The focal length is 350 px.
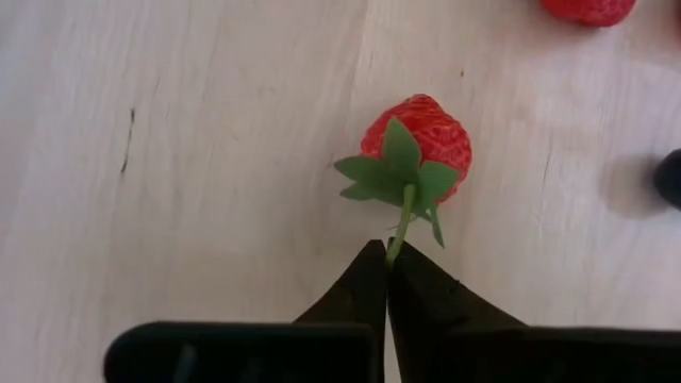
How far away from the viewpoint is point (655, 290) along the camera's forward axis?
133 millimetres

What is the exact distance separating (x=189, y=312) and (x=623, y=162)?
0.550ft

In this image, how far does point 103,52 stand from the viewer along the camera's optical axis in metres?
0.109

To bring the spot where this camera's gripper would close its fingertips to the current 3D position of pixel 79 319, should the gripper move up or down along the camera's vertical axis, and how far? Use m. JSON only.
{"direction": "down", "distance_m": 0.019}

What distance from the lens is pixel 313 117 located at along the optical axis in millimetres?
117

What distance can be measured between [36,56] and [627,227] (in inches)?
8.44

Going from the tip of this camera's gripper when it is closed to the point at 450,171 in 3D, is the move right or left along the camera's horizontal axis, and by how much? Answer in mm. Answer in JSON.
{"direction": "right", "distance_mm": 22}

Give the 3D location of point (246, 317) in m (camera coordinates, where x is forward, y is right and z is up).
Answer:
(0.112, -0.032, -0.040)

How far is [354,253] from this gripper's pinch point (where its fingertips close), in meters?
0.010

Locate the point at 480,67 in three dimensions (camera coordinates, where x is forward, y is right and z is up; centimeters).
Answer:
(12.6, 5.0, 4.7)

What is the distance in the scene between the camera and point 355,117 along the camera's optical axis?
11.9cm

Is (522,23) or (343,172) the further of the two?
(522,23)

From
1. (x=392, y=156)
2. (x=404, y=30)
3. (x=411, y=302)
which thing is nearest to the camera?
(x=411, y=302)

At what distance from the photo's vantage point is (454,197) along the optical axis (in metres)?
0.123

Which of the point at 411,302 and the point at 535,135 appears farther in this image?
the point at 535,135

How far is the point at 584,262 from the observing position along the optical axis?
0.129 metres

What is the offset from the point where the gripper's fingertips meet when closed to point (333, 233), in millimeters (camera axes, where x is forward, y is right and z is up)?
(7, -13, 6)

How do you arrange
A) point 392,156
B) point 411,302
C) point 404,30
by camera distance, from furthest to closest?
1. point 404,30
2. point 392,156
3. point 411,302

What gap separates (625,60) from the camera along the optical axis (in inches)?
5.30

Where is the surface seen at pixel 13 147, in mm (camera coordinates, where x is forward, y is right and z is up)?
(104, -101, 15)

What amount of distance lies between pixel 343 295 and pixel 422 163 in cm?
5.0

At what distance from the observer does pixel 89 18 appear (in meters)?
0.108

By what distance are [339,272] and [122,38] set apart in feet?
0.340

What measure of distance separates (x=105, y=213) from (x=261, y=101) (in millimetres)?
60

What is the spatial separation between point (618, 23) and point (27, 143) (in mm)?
214

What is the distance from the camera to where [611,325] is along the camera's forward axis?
0.427 ft
